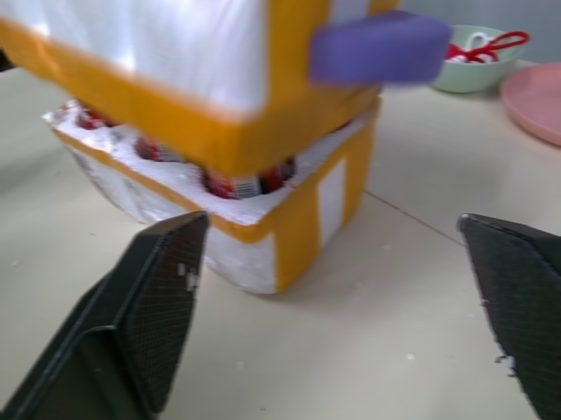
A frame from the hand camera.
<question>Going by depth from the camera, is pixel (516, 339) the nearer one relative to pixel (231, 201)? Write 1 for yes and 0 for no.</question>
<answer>1</answer>
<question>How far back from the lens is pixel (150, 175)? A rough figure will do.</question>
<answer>248 millimetres.</answer>
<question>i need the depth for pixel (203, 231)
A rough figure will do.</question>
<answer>97 millimetres.</answer>
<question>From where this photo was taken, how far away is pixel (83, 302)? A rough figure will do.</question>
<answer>62 millimetres.</answer>
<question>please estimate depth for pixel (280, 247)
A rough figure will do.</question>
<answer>242 millimetres.</answer>
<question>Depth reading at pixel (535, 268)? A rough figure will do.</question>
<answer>70 millimetres.</answer>
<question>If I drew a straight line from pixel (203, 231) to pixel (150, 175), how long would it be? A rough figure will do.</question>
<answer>169 millimetres.</answer>
